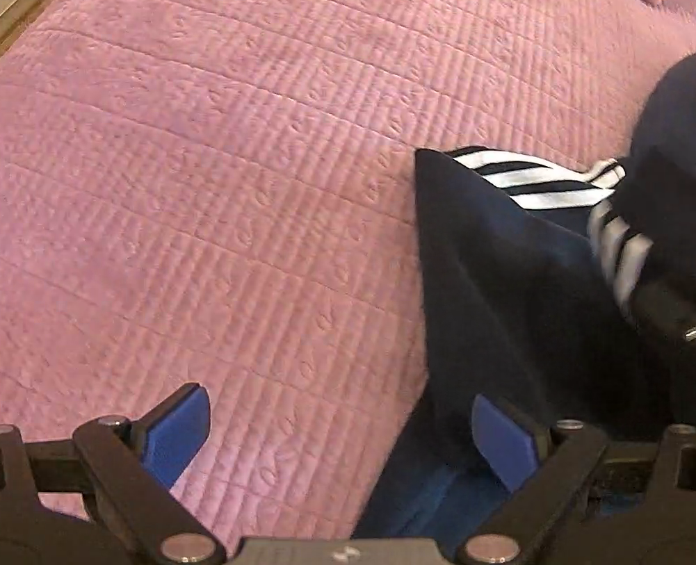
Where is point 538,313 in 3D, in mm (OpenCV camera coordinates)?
(119, 20, 308)

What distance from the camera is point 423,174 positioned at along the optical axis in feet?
1.083

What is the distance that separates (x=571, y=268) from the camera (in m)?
0.321

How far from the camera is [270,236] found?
306 millimetres

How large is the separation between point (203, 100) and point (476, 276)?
0.714ft

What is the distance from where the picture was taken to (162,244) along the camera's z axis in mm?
292

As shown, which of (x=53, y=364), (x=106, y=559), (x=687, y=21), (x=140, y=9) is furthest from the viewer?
(x=687, y=21)

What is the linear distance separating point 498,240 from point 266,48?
223 mm

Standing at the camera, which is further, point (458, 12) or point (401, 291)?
point (458, 12)

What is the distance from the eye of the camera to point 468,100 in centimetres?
38.2

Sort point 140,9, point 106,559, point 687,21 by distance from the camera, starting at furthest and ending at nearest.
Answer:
point 687,21 > point 140,9 > point 106,559

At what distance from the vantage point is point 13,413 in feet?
0.781

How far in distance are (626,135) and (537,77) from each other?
9.8cm

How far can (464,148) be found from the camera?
354 mm

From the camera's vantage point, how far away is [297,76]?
0.357 m

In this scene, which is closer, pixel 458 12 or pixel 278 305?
pixel 278 305

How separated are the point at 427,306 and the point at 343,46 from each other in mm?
222

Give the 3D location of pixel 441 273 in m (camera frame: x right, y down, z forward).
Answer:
(0.055, -0.005, 0.302)

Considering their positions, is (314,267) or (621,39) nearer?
(314,267)

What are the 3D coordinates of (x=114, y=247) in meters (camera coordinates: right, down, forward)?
(-0.138, -0.020, 0.285)

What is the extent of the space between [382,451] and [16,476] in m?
0.225

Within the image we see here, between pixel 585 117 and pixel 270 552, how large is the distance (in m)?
0.449

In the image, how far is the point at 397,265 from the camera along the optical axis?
315 millimetres
